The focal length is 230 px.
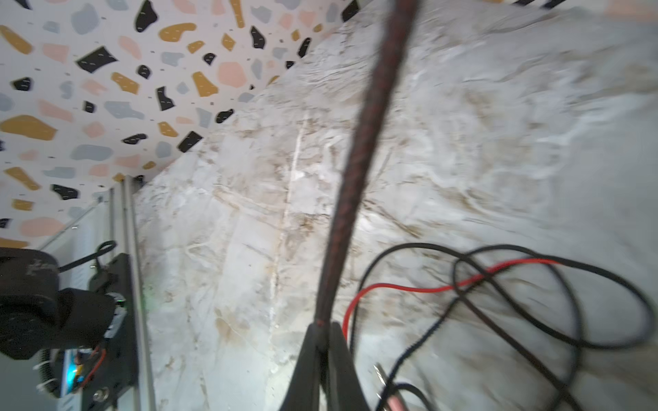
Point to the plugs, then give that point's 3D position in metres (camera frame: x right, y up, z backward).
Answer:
[382,373], at (0.051, -0.139, -0.201)

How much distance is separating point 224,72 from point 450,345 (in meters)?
0.593

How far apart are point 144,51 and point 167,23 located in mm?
64

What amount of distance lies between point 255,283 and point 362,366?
0.148 metres

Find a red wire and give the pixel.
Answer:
[410, 288]

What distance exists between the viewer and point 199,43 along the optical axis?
460 millimetres

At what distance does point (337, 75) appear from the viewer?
434mm

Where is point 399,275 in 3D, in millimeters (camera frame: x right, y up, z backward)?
(77, -69, -234)

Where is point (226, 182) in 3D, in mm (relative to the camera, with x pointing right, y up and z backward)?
(-167, 34, -394)

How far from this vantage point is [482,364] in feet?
0.601

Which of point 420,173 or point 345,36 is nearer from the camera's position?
point 420,173

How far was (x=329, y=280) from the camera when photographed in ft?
0.248

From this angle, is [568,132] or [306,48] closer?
[568,132]

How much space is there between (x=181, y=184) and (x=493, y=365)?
0.495 meters

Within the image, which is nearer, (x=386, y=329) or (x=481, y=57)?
(x=386, y=329)

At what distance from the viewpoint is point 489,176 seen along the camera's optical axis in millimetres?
252

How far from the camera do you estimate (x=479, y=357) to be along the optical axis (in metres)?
0.185

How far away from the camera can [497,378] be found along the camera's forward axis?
0.177 metres

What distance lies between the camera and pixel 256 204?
0.345m
